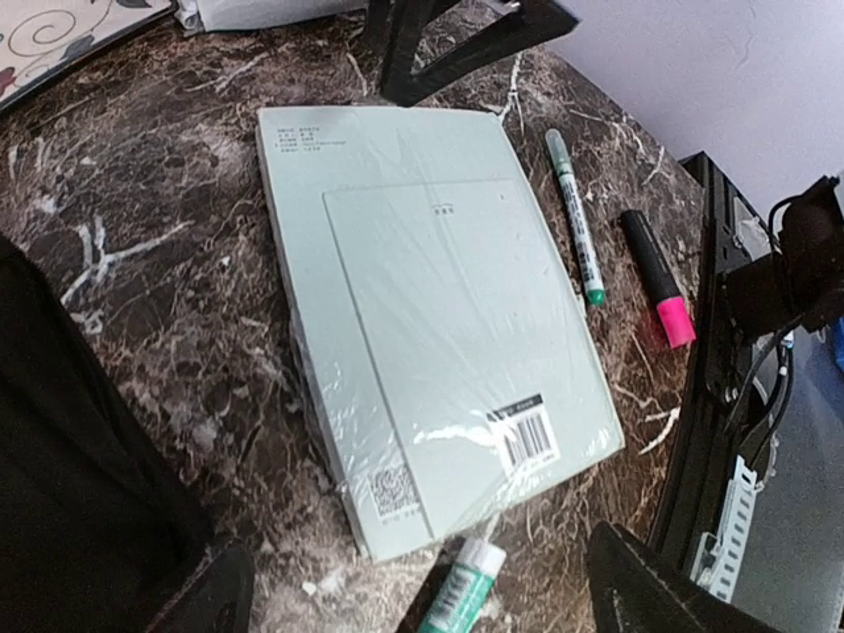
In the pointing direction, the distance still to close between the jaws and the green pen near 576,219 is 21.7 centimetres.
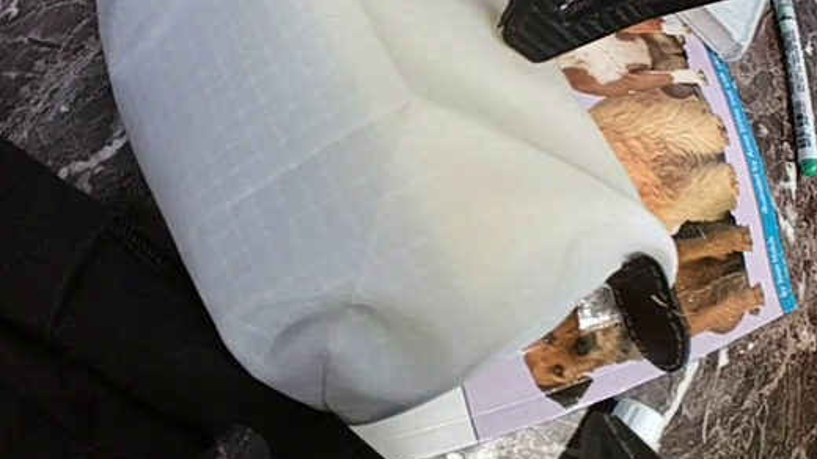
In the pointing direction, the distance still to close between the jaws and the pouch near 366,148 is 3.9 centimetres.
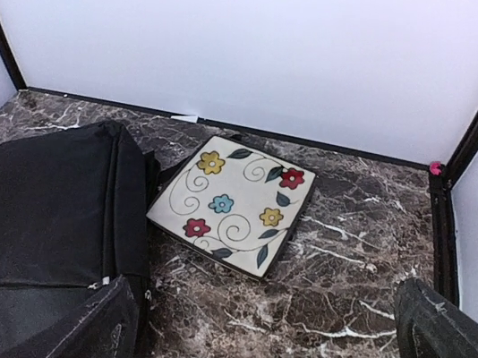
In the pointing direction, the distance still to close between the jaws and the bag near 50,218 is 19.3 centimetres.
